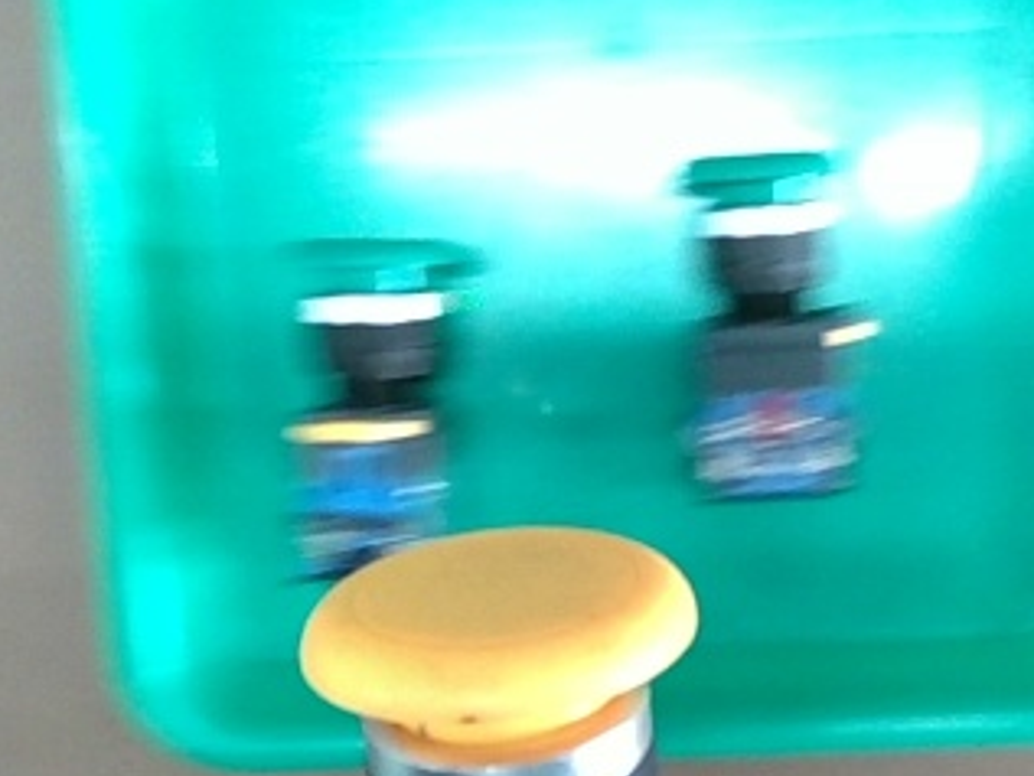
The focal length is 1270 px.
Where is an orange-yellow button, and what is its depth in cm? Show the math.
Pixel: (471, 640)
Endpoints: (304, 635), (693, 635)
Size in the image = 693 - 304 = 389 px
Actual size ≈ 4.0 cm
Depth = focal length * actual size / size in the image = 1270 * 4.0 / 389 = 13.1 cm
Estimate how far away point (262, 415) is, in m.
0.313
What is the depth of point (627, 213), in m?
0.305
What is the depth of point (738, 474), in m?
0.285
